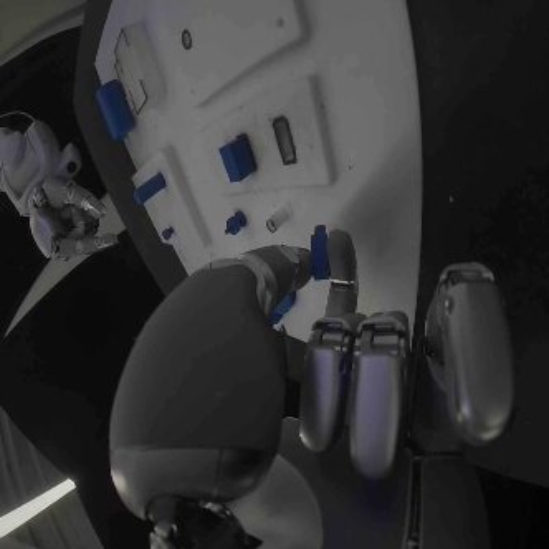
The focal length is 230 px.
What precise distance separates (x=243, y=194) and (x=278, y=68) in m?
0.095

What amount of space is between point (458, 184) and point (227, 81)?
14.8 cm

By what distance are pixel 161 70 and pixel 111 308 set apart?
1413 millimetres

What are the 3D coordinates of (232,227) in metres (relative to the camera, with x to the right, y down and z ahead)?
(-0.039, -0.035, 0.206)

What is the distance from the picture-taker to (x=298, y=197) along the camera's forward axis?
15.8cm

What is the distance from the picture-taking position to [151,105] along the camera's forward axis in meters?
0.186

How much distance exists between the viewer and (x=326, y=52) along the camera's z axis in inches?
3.65

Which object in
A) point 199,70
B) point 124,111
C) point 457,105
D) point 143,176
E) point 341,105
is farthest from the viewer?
point 143,176

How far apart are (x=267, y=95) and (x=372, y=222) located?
0.090m

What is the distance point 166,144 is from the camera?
22.8 cm

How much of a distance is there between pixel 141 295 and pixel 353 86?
5.048 ft

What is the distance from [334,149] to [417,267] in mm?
78

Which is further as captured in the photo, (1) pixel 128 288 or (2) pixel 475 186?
(1) pixel 128 288

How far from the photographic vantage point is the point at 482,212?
0.085 m

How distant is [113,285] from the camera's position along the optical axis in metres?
1.202

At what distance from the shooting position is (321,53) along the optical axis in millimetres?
95

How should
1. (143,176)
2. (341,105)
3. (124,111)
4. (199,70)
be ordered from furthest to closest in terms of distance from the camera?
(143,176)
(124,111)
(199,70)
(341,105)

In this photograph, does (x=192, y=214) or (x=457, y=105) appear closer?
(x=457, y=105)

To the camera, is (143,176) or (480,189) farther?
(143,176)

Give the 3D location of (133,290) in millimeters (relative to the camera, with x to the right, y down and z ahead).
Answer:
(-911, 68, 1286)

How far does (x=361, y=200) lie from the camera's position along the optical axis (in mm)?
128

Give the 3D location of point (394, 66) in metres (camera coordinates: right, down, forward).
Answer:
(0.053, -0.079, 0.078)

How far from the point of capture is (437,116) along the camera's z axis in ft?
0.261
